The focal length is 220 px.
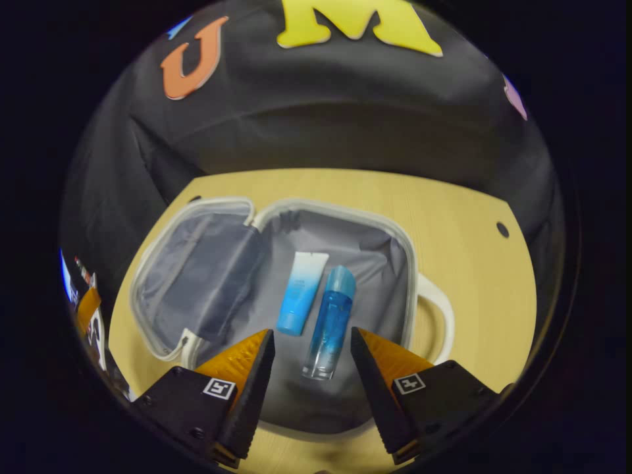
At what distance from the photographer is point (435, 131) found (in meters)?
0.366

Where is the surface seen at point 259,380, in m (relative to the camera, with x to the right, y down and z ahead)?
(-0.030, 0.086, 0.080)

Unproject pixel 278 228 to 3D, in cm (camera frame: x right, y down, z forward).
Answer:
(-5.6, -1.5, 31.0)

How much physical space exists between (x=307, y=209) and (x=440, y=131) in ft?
1.301

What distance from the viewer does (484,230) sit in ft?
1.087

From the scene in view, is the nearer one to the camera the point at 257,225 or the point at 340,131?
the point at 257,225

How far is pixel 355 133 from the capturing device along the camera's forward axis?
39.5 cm

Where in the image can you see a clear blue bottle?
(331, 322)

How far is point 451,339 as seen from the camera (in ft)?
0.607

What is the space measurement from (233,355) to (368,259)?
232mm

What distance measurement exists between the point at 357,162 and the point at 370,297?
14.30 inches

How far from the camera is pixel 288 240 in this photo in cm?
31.9

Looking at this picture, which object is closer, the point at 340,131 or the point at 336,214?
the point at 336,214

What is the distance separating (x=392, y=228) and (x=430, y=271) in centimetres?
13.3

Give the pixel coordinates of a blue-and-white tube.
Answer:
(302,293)

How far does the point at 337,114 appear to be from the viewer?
0.347 metres

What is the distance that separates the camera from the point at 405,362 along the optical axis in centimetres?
8.6

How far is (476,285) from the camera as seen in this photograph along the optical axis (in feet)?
0.850
